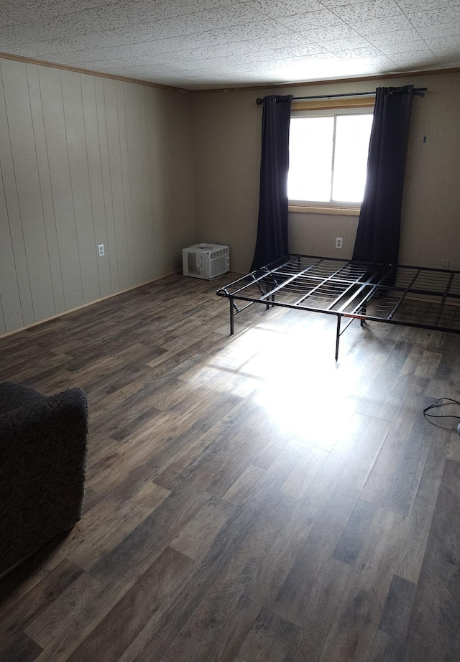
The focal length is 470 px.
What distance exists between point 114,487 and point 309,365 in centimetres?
168

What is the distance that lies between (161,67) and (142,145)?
44.0 inches

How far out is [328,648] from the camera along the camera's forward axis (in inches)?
55.9

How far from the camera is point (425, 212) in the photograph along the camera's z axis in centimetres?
450

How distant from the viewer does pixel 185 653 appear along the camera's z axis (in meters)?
1.41

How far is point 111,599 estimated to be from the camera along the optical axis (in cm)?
158

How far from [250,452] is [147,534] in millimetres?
693

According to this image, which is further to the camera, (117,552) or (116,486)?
(116,486)

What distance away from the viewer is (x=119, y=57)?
349cm

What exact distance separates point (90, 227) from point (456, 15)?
3317mm

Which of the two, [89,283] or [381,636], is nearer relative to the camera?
[381,636]

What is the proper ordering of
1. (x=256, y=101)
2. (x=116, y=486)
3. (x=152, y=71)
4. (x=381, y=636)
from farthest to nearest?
(x=256, y=101) → (x=152, y=71) → (x=116, y=486) → (x=381, y=636)

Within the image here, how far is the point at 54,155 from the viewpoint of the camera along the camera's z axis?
13.2ft

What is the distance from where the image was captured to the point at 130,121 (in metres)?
4.73

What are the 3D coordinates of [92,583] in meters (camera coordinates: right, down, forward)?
(-0.48, 0.89, 1.65)

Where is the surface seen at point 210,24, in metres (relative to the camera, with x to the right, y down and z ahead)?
(-0.11, -1.72, 2.63)

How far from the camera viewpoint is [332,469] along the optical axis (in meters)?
2.24

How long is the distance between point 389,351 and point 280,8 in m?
2.34

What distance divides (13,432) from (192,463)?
0.99 m

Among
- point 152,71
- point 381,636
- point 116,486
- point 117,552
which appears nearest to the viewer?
point 381,636

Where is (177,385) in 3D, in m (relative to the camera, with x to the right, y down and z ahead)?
(-0.34, 0.36, 3.04)

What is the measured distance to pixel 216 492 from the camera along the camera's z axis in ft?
6.84

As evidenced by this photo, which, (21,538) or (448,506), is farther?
(448,506)
